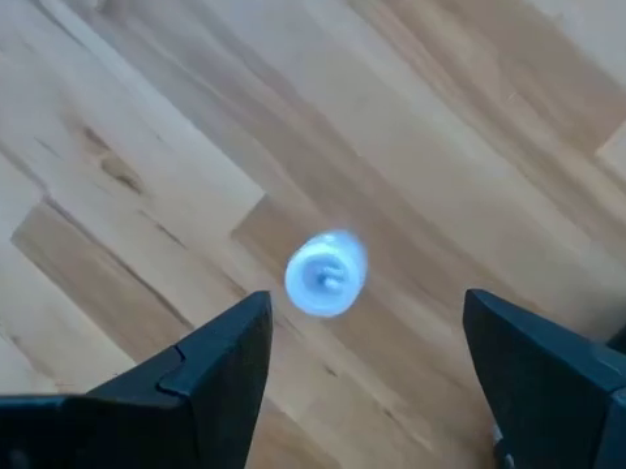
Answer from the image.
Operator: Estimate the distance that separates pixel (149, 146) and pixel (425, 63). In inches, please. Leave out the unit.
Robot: 6.4
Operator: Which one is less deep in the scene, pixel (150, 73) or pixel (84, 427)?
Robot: pixel (84, 427)
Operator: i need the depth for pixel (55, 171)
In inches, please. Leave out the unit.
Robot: 10.3
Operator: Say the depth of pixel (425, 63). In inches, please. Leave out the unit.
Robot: 8.8
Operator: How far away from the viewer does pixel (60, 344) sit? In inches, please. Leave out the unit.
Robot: 10.7
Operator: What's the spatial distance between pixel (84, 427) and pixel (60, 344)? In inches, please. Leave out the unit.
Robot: 10.9
